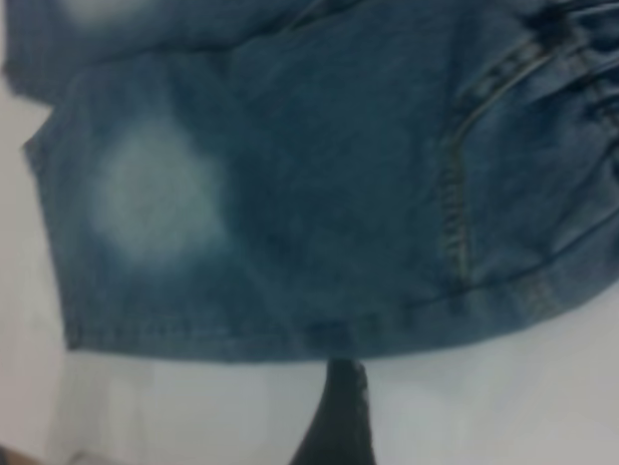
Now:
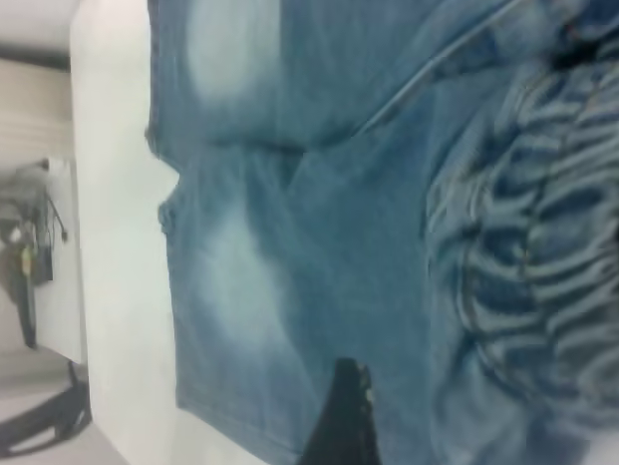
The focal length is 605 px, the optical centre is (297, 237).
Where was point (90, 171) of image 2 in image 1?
out of view
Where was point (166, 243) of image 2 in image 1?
[37, 183]
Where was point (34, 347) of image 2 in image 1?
out of view
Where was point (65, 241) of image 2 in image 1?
out of view
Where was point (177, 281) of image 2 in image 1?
[58, 220]
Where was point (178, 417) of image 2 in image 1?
[70, 362]
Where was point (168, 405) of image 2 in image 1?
[54, 355]
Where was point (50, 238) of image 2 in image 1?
out of view
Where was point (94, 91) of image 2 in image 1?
out of view
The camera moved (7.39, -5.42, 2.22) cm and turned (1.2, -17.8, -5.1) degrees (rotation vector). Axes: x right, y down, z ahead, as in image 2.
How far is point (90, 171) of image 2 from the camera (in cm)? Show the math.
In image 1: out of view, so can't triangulate
Estimated depth ≈ 88.0 cm
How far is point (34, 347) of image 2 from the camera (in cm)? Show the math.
In image 1: out of view, so can't triangulate
Estimated depth ≈ 305.1 cm
